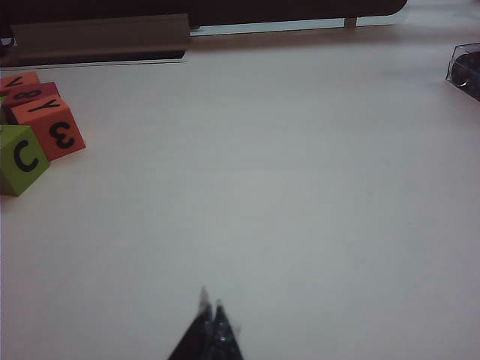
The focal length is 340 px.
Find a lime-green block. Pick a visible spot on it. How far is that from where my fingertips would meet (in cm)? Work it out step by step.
Where the fingertips would meet: pixel (212, 311), depth ≈ 9.6 cm
Lime-green block: pixel (24, 159), depth ≈ 33.4 cm
Forward = object depth - fingertip depth = 33.4 - 9.6 = 23.8 cm
Right of the fingertips ≈ -20.5 cm
Down from the fingertips ≈ -5.6 cm
Straight-line distance = sqrt(forward^2 + right^2 + down^2) = sqrt(23.8^2 + (-20.5)^2 + (-5.6)^2) = 31.9 cm
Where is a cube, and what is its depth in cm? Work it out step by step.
Position in the image: (24, 94)
Edge pixels: (5, 112), (47, 82)
Apparent size = sqrt((47 - 5)^2 + (112 - 82)^2) = 52 px
Real size ≈ 6.5 cm
Depth = focal length * real size / apparent size = 340 * 6.5 / 52 = 42.5 cm
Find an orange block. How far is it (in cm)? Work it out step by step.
Position in the image: (49, 116)
Edge pixels: (36, 100), (61, 156)
Apparent size = sqrt((61 - 36)^2 + (156 - 100)^2) = 61 px
Real size ≈ 6.6 cm
Depth = focal length * real size / apparent size = 340 * 6.6 / 61 = 36.8 cm
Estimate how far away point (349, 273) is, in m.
0.24
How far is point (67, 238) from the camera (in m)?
0.28
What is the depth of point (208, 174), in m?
0.34
